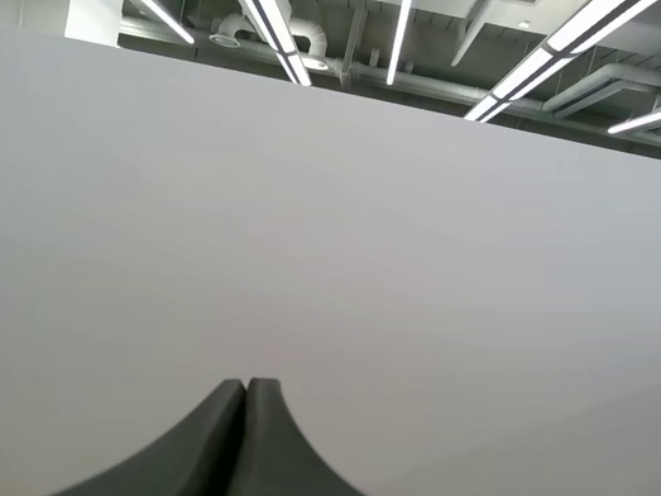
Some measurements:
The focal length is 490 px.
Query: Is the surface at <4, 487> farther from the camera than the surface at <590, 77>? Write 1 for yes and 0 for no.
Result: 0
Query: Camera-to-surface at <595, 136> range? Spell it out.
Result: four hundred sixty-eight centimetres
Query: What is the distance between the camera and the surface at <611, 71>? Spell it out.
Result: three hundred eighty-seven centimetres
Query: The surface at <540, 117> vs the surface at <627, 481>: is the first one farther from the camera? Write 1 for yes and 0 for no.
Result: 1
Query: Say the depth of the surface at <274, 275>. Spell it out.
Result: fifty-six centimetres
